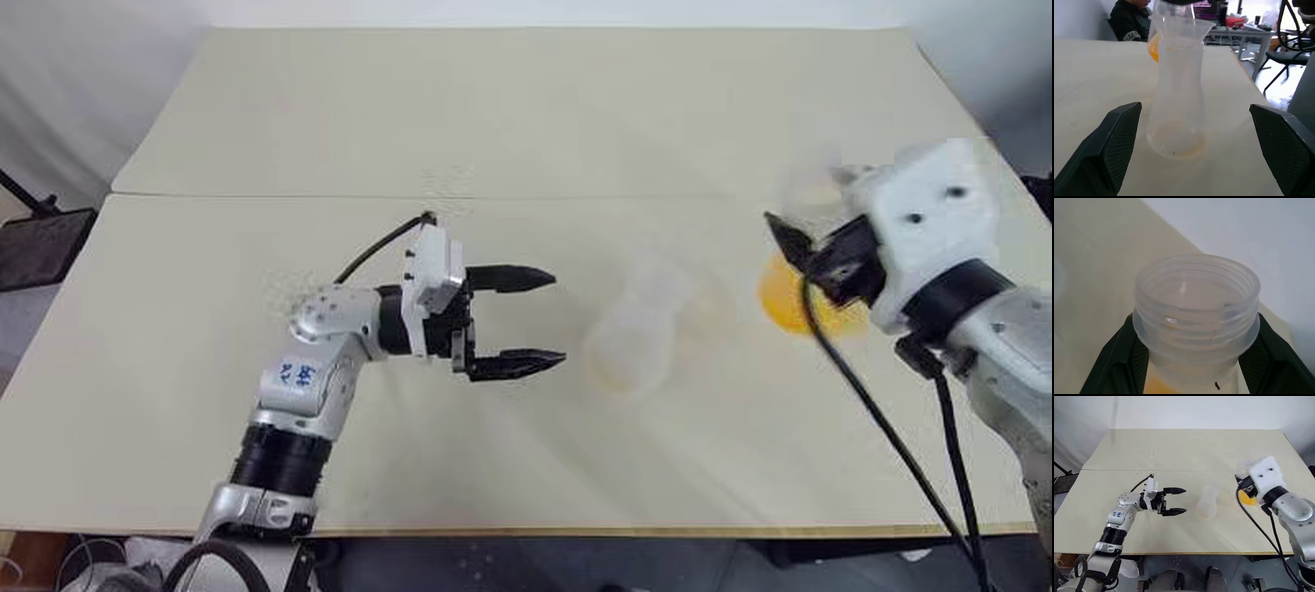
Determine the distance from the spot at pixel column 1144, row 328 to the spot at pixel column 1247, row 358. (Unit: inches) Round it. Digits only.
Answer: 2
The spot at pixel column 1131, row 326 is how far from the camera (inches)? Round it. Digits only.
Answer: 3
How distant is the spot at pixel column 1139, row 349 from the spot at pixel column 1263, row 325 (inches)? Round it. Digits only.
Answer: 2
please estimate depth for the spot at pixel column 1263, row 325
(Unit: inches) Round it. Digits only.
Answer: 3
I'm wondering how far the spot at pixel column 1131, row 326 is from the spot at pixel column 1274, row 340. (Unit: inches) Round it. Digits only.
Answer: 2
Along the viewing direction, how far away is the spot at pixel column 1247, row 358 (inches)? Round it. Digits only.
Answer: 3
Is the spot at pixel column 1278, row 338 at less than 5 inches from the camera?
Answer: yes
